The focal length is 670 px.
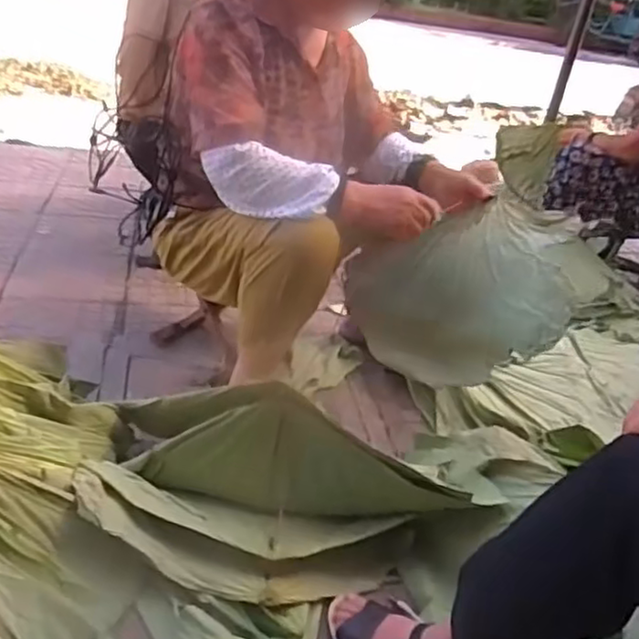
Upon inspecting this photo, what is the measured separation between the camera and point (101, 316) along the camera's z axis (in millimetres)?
1680

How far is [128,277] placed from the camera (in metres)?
1.859

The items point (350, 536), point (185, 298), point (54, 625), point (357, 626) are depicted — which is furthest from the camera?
point (185, 298)

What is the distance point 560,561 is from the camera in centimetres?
66.3

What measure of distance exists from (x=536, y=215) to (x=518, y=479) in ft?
1.491

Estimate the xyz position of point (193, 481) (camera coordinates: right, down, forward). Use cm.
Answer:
(-20.4, 26.4, 109.4)

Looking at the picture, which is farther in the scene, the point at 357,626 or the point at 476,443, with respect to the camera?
the point at 476,443

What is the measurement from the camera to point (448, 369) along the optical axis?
1223 mm

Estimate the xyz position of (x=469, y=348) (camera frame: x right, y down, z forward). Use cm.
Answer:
(26.1, 5.0, 116.9)

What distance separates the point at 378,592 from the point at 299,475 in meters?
0.213

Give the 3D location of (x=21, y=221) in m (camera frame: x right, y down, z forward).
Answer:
(-0.936, -0.308, 2.110)

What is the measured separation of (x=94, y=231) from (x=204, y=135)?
104.7cm

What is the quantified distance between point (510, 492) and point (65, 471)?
26.78 inches

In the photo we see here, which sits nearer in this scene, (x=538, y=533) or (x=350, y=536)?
(x=538, y=533)

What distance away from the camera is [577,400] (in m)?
1.501

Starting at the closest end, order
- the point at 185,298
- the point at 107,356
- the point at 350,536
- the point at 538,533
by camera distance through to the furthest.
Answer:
the point at 538,533, the point at 350,536, the point at 107,356, the point at 185,298

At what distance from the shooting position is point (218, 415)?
1087mm

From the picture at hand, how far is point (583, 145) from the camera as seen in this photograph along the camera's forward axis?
7.045 feet

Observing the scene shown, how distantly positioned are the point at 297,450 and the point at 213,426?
14.1 centimetres

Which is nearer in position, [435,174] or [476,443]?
[476,443]

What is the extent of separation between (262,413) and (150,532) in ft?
0.804

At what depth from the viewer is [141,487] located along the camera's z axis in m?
1.077

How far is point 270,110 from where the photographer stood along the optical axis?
1.179m
